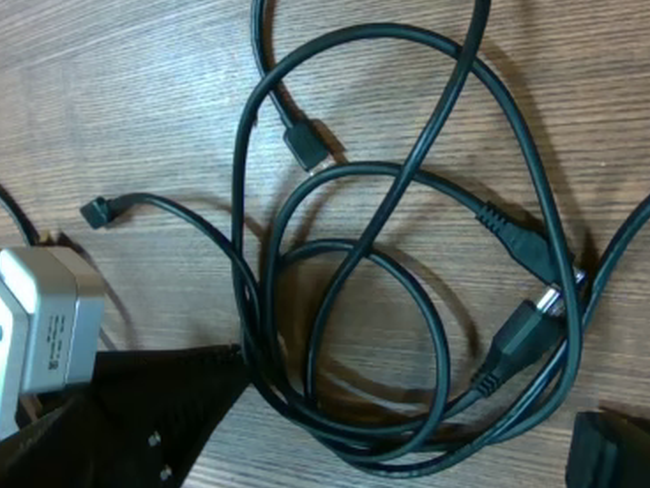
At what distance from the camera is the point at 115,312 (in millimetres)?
335

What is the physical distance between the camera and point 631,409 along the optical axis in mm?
212

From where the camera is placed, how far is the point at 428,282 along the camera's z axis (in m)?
0.243

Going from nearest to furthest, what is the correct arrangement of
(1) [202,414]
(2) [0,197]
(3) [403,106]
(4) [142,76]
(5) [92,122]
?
(3) [403,106]
(1) [202,414]
(4) [142,76]
(5) [92,122]
(2) [0,197]

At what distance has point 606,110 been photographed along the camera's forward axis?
7.97 inches

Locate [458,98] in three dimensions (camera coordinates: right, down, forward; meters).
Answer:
(0.054, -0.058, 0.227)

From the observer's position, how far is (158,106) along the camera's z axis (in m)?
0.301

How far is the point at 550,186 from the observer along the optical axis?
21.5 centimetres

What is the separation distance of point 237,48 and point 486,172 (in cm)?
13.4

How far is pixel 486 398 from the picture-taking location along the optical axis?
237 mm

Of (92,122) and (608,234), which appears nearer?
(608,234)

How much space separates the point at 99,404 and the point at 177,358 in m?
0.053

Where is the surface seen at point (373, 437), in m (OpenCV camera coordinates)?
(0.022, 0.086, 0.257)

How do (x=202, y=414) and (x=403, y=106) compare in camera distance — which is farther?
(x=202, y=414)

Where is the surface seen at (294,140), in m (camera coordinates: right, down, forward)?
(-0.014, -0.046, 0.256)

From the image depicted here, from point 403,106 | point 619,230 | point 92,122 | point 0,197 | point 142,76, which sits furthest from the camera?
point 0,197

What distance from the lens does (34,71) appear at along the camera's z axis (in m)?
0.343

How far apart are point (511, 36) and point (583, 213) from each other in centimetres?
7.2

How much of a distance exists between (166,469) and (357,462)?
0.083m

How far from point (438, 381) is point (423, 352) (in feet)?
0.058

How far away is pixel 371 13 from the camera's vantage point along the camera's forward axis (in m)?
0.239

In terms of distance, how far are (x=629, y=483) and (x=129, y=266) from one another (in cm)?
29.1
